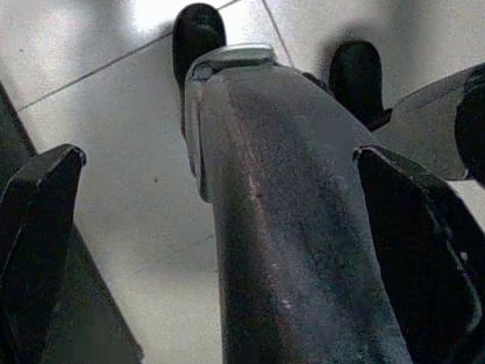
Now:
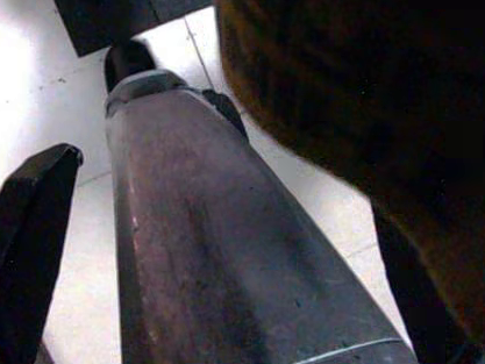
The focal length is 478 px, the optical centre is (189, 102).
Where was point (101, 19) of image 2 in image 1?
out of view
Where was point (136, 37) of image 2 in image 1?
out of view
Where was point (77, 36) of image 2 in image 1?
out of view
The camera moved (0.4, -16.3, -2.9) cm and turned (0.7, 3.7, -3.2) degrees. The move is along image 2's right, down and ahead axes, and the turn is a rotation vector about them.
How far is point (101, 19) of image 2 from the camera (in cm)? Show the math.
In image 1: out of view, so can't triangulate
Depth ≈ 59.8 cm
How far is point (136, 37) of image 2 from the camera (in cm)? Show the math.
In image 1: out of view, so can't triangulate
Depth ≈ 60.7 cm
